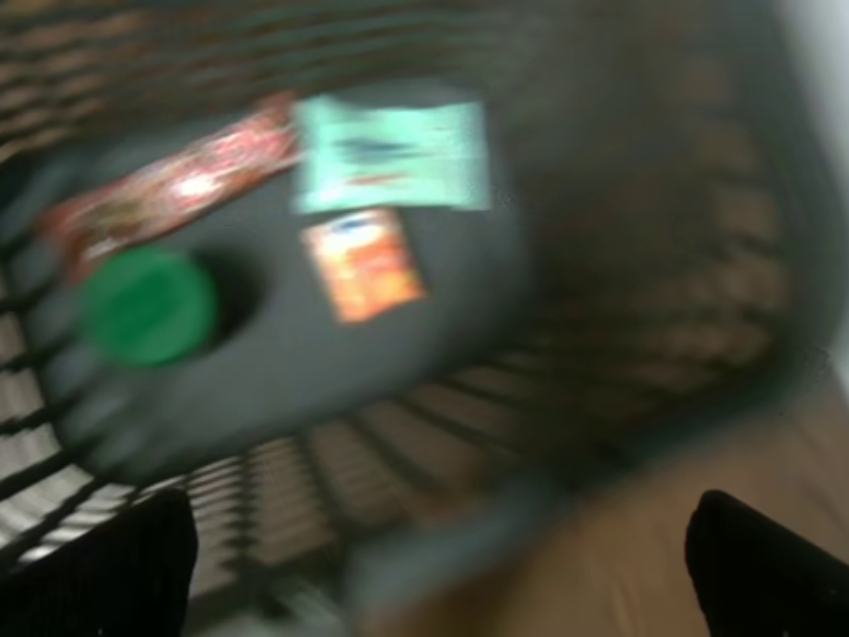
gap between jaw tips and the pale green packet at x=388, y=156?

About 38 centimetres from the pale green packet at x=388, y=156.

What distance is the basket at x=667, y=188 from the robot's fingertips?

27 centimetres in a straight line.

Tool tip moves 50 centimetres along its heading. Still short of the small red packet at x=356, y=245 afterwards? Reply YES or NO.

NO

How far must the arm move sideways so the gripper is aligned with the small red packet at x=356, y=245?

Around 6 centimetres to the left.

